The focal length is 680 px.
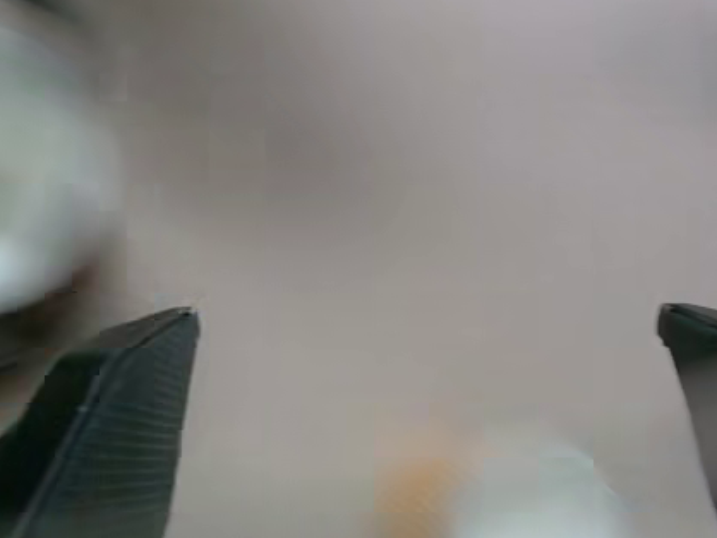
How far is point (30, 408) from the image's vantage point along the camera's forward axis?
0.068m

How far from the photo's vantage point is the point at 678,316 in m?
0.098

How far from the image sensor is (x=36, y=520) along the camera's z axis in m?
0.058

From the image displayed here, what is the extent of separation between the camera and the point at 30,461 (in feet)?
0.202

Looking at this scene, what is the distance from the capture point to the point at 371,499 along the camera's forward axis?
0.967 ft

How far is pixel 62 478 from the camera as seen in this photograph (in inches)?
2.40

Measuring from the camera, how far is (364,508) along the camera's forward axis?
292 mm

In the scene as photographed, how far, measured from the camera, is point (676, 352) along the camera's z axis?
9.8 centimetres
